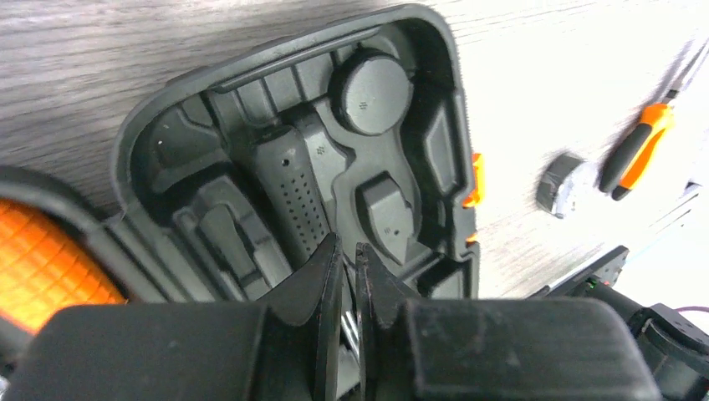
Q1. If the right side of the image is trimmed away right up to the gripper, is the orange textured grip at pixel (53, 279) removed?
A) no
B) yes
A1. A) no

Q2. If someone wants to set a spoon beside the orange textured grip on the same side as the gripper, which side, left or right, in the camera's view should they use?
A) left
B) right
A2. B) right

